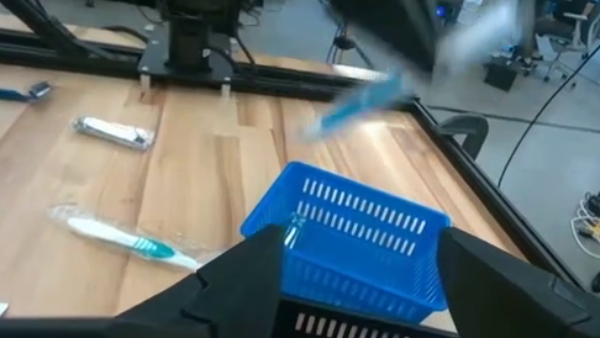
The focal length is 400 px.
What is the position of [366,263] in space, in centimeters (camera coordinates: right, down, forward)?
(6.0, 8.5, 35.7)

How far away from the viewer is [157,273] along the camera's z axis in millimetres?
312

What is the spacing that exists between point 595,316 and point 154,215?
35.1 centimetres

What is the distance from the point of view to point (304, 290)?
0.299 meters

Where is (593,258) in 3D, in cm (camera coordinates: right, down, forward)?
(140.9, 43.1, 180.5)

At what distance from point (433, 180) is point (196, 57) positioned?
1.201 ft

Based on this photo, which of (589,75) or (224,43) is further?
(589,75)

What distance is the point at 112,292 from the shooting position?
291 mm

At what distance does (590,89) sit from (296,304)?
544.6 cm

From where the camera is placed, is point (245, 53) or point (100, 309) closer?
point (100, 309)

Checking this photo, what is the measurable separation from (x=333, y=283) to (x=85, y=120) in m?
0.334

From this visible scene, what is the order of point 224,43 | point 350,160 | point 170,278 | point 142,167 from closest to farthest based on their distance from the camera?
point 170,278 < point 142,167 < point 350,160 < point 224,43

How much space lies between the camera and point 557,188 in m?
2.329

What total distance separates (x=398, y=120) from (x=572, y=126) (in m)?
3.461

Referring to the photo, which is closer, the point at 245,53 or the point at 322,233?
the point at 322,233

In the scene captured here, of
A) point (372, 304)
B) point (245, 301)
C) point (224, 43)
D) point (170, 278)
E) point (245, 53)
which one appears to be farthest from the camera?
point (245, 53)

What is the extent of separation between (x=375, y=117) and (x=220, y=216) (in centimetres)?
34.0

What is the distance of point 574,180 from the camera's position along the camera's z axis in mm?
2448

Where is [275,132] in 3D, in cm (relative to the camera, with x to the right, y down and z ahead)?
(-3.0, -4.7, 52.7)

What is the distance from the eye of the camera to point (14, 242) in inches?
12.27

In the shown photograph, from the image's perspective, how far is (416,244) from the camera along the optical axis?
0.361 meters

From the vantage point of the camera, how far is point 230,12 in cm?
55.3

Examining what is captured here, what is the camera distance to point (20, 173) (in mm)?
374
